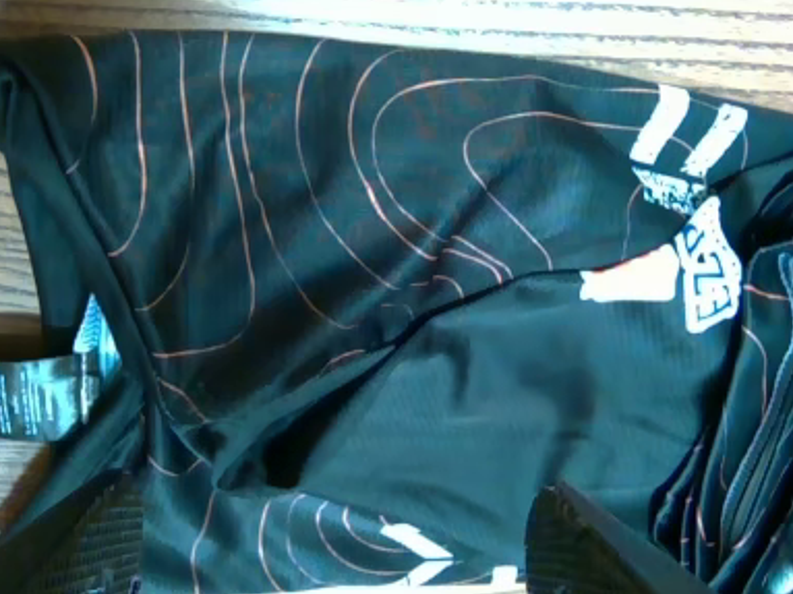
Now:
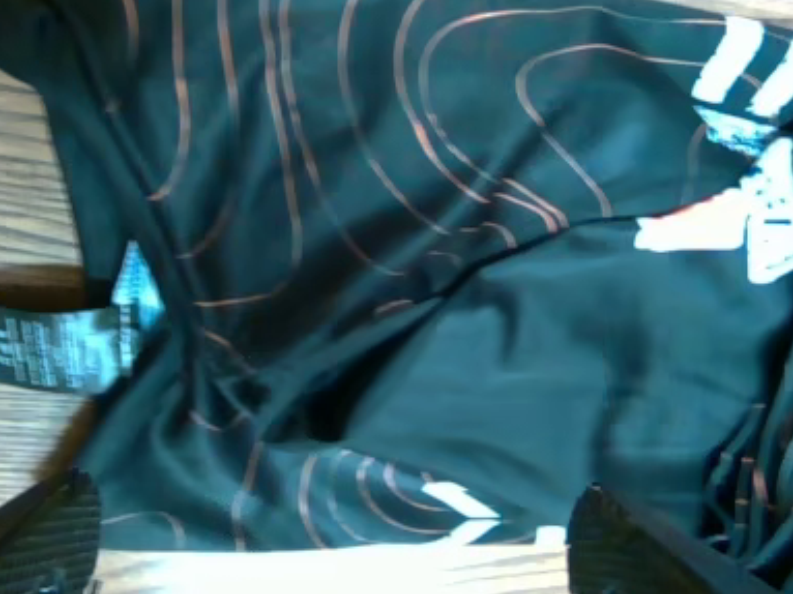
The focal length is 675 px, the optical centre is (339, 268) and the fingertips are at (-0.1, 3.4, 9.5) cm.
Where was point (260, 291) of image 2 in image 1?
[216, 342]
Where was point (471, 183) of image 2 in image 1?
[418, 241]
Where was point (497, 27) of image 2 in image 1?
[444, 94]
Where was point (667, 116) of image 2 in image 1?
[606, 177]
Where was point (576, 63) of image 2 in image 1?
[518, 128]
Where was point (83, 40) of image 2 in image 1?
[45, 104]
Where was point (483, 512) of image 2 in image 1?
[439, 553]
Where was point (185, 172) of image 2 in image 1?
[144, 230]
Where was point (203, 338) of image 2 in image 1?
[160, 387]
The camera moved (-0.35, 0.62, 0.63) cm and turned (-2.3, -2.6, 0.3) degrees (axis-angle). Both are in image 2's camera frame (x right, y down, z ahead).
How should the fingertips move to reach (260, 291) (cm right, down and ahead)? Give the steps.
Match in image 1: (216, 342)
Lens distortion: small
Corrected for the turn = (216, 342) rotated by (2.3, 2.6, -0.3) degrees = (248, 315)
Disparity in y = 315 - 291 = 24 px
Pixels from centre = 315 - 268 = 47 px
Depth = (focal length * move down - pixels from centre * move ahead) / disparity = (675 * 0.62 - 47 * 0.63) / 24 = (418.5 - 29.61) / 24 = 388.89 / 24 = 16.2 cm
Right of the camera = (x - centre x) * depth / focal length = (260 - 339) * 16.2 / 675 = -1.9 cm
Down from the camera = (y - centre y) * depth / focal length = (291 - 268) * 16.2 / 675 = 0.6 cm
Offset = (right, down, depth) - fingertips = (-1.9, 0.6, 16.2) - (-0.1, 3.4, 9.5) = (-1.8, -2.8, 6.7) cm
Between the fingers? no
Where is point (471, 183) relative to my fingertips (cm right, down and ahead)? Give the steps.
Match in image 1: (418, 241)
Lens distortion: small
Corrected for the turn = (418, 241) rotated by (2.3, 2.6, -0.3) degrees = (449, 213)
Disparity in y = 213 - 183 = 30 px
Pixels from centre = 213 - 268 = -55 px
Depth = (focal length * move down - pixels from centre * move ahead) / disparity = (675 * 0.62 - (-55) * 0.63) / 30 = (418.5 - (-34.65)) / 30 = 453.15 / 30 = 15.1 cm
Right of the camera = (x - centre x) * depth / focal length = (471 - 339) * 15.1 / 675 = 3.0 cm
Down from the camera = (y - centre y) * depth / focal length = (183 - 268) * 15.1 / 675 = -1.9 cm
Offset = (right, down, depth) - fingertips = (3.0, -1.9, 15.1) - (-0.1, 3.4, 9.5) = (3.1, -5.3, 5.6) cm
Between the fingers? no
